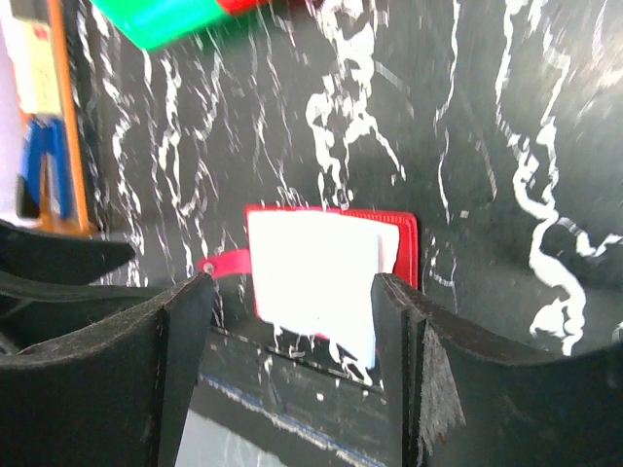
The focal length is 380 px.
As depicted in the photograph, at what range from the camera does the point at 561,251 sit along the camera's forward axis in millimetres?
194

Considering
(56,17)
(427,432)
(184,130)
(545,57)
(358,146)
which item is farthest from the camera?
(56,17)

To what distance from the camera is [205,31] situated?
0.332 m

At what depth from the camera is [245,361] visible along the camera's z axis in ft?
1.288

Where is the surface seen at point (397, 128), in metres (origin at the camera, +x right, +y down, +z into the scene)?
(0.053, -0.068, 0.238)

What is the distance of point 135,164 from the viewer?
1.491ft

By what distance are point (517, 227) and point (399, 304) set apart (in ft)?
0.431

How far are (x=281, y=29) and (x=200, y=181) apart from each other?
165 millimetres

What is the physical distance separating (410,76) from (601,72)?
9.4cm

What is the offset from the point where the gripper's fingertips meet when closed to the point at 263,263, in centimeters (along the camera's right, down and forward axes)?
(-3.3, 0.5, 17.6)

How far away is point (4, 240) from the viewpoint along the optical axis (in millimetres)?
252

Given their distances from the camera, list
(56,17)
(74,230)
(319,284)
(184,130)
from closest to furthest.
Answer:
(319,284)
(184,130)
(56,17)
(74,230)

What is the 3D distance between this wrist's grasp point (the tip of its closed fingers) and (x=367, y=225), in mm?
120

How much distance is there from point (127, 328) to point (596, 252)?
206 mm

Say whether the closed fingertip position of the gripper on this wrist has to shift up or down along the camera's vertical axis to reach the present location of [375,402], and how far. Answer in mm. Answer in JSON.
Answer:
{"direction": "down", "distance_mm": 110}

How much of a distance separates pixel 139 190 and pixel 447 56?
37.9 centimetres

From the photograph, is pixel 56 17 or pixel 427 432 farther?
pixel 56 17

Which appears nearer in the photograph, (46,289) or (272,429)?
(46,289)

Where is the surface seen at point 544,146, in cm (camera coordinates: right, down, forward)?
(11.7, -4.6, 19.0)

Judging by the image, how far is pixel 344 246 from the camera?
0.899ft

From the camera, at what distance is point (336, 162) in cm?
27.2

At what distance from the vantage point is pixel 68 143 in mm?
509

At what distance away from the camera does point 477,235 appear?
0.721 ft

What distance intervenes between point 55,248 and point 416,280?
25.3 cm

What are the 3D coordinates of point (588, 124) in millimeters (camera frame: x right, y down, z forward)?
(130, -53, 178)

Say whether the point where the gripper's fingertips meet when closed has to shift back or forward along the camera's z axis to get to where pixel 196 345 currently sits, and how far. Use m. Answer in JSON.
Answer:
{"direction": "back", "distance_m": 0.026}

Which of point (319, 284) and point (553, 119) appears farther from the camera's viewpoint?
point (319, 284)
